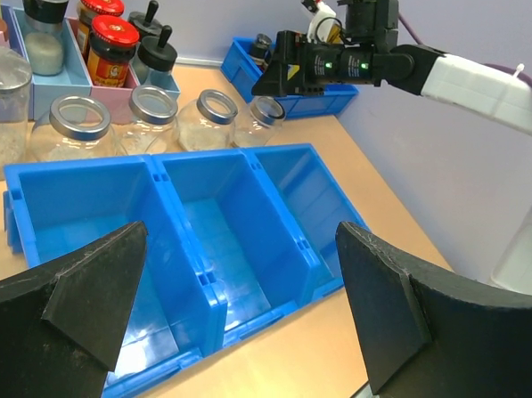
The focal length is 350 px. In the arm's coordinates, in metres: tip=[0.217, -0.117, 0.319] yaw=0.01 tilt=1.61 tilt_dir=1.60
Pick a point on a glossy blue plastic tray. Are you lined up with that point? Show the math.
Glossy blue plastic tray: pixel (241, 222)
Where the gripper would land if it went straight down: (108, 384)
Error right in the image ≈ 0.130 m
Error up in the image ≈ 0.232 m
Image right, in the arm's axes = (cos(yaw), sin(yaw)) = (cos(0.01), sin(0.01)) = (1.000, 0.010)
Image up, in the arm's axes = (-sin(yaw), cos(yaw)) = (-0.010, 1.000)
Move = error right × image right + error up × image up = 0.130 × (1.000, 0.010) + 0.232 × (-0.010, 1.000) = (0.128, 0.233) m
New position = tip + move = (0.217, -0.117) + (0.128, 0.233) = (0.345, 0.116) m
Distance to move = √(0.128² + 0.233²) = 0.266 m
Lined up (within 0.02 m)? 0.266 ≥ 0.02, so no
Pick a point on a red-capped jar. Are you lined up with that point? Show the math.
Red-capped jar: pixel (114, 37)
Where the gripper would land if it went straight down: (108, 384)
Error right in the image ≈ -0.123 m
Error up in the image ≈ 0.395 m
Image right, in the arm's axes = (cos(yaw), sin(yaw)) = (cos(0.01), sin(0.01)) = (1.000, 0.010)
Image up, in the arm's axes = (-sin(yaw), cos(yaw)) = (-0.010, 1.000)
Move = error right × image right + error up × image up = -0.123 × (1.000, 0.010) + 0.395 × (-0.010, 1.000) = (-0.127, 0.394) m
New position = tip + move = (0.217, -0.117) + (-0.127, 0.394) = (0.090, 0.277) m
Distance to move = √((-0.127)² + 0.394²) = 0.414 m
Lined up (within 0.02 m)? 0.414 ≥ 0.02, so no
